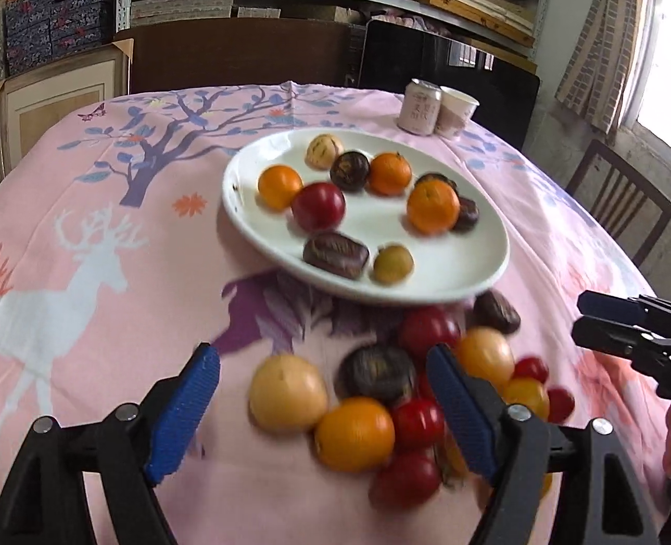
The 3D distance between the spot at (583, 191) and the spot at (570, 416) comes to 1.510 m.
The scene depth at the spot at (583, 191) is 1.151 m.
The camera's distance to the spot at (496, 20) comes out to 0.986 m.
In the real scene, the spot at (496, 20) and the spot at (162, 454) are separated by 1.706 m, point to point.
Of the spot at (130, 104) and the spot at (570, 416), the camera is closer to the spot at (570, 416).
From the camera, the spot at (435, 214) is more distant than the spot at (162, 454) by 0.197 m.
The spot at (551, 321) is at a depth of 0.237 m.
